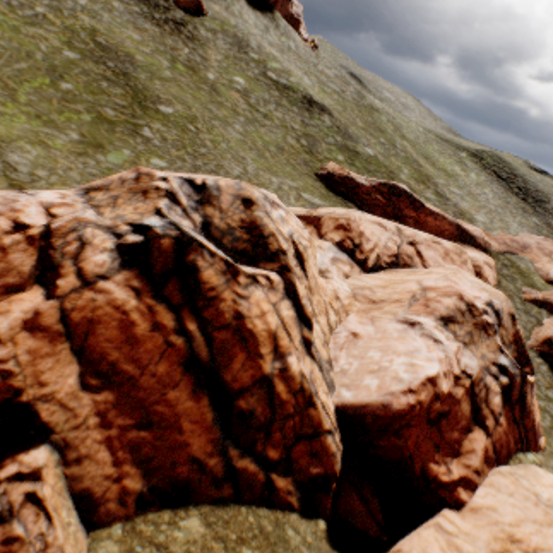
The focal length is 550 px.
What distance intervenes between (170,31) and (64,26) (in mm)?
12090

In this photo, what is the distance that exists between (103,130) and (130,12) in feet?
75.0

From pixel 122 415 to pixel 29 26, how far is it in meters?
31.9

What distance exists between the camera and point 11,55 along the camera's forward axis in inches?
1375

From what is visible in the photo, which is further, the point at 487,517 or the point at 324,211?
the point at 324,211

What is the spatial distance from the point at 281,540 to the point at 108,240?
1122cm

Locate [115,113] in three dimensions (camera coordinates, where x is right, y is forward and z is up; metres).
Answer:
(-9.74, 35.68, 10.35)

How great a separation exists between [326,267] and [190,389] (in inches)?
533

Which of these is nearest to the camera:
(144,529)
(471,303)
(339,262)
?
(144,529)

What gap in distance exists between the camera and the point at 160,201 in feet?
69.3

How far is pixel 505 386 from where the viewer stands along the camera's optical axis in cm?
2572

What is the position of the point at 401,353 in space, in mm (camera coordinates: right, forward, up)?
(5628, 24220, -3324)

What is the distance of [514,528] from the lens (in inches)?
846

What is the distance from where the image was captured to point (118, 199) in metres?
21.2

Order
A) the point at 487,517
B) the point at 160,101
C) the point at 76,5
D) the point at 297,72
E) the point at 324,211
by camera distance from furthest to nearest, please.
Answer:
the point at 297,72
the point at 76,5
the point at 160,101
the point at 324,211
the point at 487,517

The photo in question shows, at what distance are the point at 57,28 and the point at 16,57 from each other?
7299 millimetres

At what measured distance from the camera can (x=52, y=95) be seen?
3410 centimetres

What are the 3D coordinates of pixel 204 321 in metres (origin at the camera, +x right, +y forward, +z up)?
(-2.25, 19.76, -1.37)

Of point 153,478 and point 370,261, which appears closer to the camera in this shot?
point 153,478

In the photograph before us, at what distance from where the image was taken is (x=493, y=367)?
26.1 metres

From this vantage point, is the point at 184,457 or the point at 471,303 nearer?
the point at 184,457

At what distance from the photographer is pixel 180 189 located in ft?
73.4

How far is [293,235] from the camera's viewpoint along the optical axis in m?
24.9
